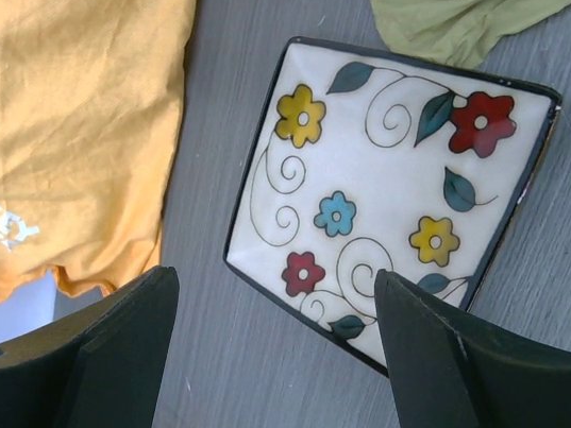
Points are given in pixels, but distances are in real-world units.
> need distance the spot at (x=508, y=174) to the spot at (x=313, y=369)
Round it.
about 22 centimetres
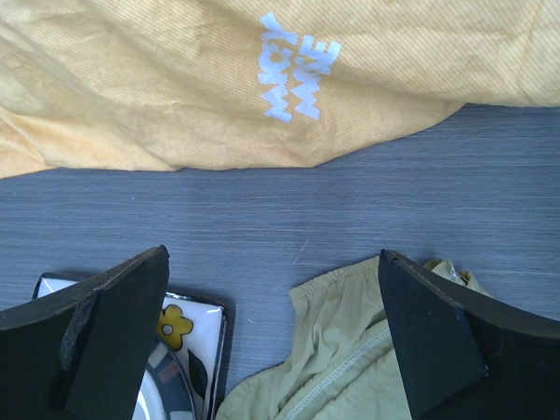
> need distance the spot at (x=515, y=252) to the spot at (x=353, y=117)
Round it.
about 19 centimetres
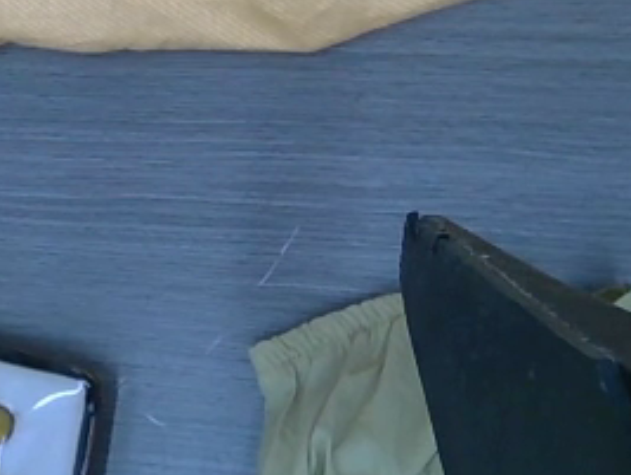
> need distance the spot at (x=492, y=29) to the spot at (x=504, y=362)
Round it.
about 29 centimetres
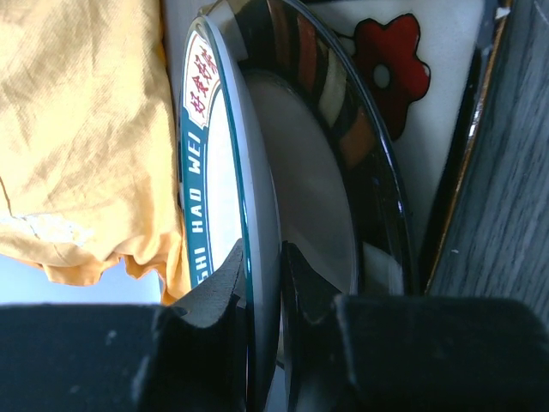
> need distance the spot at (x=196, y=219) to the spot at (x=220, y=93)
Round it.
about 11 centimetres
